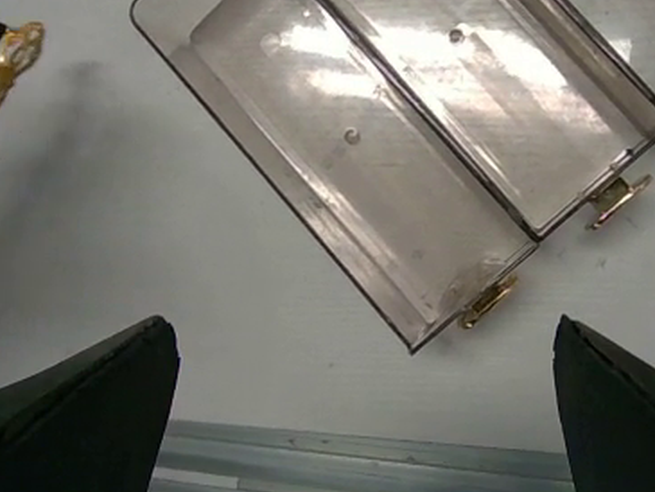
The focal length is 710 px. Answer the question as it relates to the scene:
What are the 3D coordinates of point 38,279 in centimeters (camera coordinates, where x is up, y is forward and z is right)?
(-2.1, 45.8, -18.0)

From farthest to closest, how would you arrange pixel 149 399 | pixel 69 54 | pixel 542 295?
pixel 69 54, pixel 542 295, pixel 149 399

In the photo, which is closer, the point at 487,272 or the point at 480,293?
the point at 480,293

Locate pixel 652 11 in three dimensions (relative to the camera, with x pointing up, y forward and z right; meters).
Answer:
(0.122, 0.349, 0.168)

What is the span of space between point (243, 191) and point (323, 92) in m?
0.074

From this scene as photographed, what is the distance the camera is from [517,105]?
37.1 centimetres

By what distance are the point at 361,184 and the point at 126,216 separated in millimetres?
148

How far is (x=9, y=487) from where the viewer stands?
88 mm

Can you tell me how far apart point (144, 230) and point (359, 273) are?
0.136m

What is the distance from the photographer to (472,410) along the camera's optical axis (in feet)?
1.262

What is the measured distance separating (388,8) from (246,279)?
174 millimetres

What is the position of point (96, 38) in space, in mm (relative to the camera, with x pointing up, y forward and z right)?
(126, 440, -139)

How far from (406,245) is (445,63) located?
0.333ft

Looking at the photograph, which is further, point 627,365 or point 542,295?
point 542,295

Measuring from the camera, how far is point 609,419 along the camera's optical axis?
0.109 m

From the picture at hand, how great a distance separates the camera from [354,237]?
0.398 m

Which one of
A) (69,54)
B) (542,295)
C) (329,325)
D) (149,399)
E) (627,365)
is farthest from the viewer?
(69,54)

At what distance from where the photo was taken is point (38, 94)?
0.453 meters

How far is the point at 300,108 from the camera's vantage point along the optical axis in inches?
15.95

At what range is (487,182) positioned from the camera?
0.377m

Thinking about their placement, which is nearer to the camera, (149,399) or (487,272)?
(149,399)

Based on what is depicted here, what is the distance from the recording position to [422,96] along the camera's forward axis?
385 mm

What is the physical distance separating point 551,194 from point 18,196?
12.83 inches
